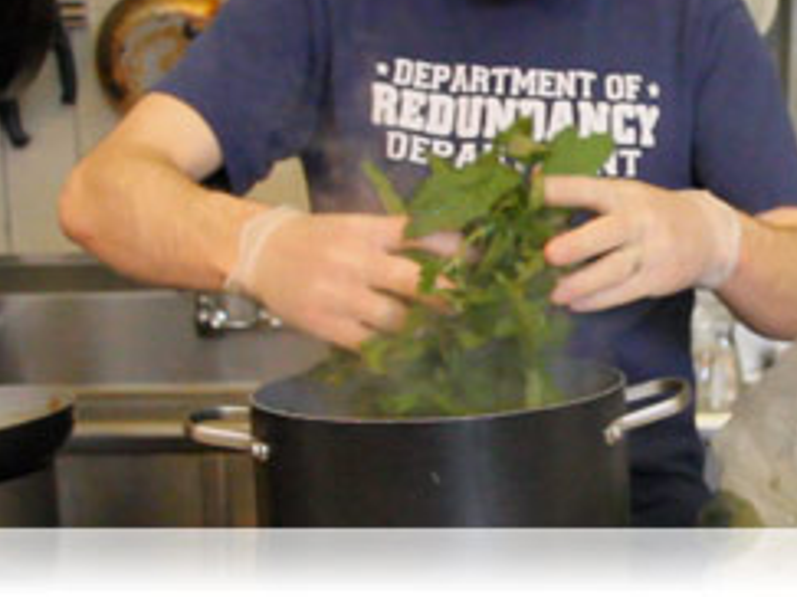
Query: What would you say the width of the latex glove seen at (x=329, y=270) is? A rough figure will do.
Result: 0.1 m wide.
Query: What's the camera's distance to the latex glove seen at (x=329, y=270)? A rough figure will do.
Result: I'd estimate 1.7 m.
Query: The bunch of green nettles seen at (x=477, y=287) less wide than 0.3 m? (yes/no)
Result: Yes.
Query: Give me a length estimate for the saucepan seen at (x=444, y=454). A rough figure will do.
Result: Probably 0.3 m.
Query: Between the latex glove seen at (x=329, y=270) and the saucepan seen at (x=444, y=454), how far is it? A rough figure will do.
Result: Around 0.3 m, point to point.
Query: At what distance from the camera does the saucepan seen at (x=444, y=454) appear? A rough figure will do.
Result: About 1.4 m from the camera.
